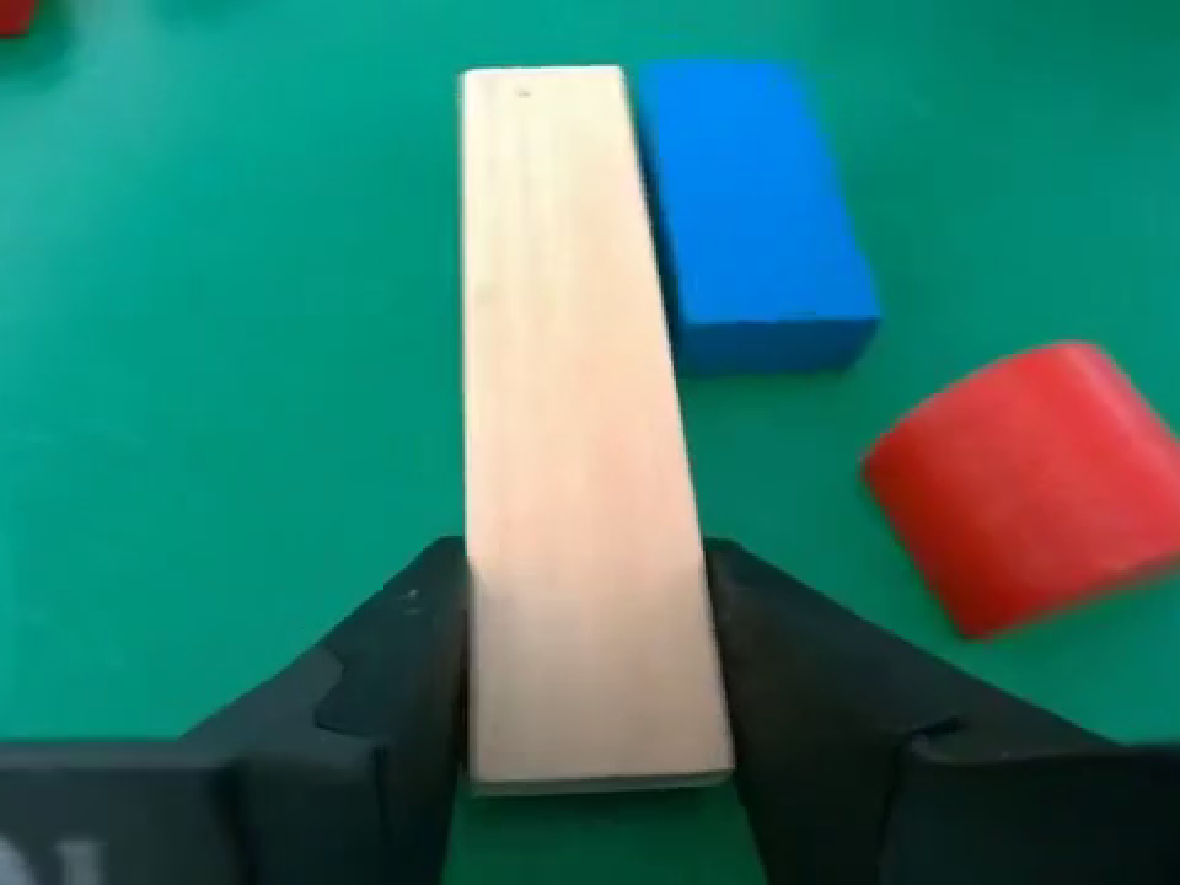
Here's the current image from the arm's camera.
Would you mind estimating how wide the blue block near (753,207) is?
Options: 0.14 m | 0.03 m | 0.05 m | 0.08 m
0.03 m
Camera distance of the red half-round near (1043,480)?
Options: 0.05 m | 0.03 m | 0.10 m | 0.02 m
0.10 m
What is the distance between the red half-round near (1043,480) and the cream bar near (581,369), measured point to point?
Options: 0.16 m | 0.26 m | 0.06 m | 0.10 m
0.06 m
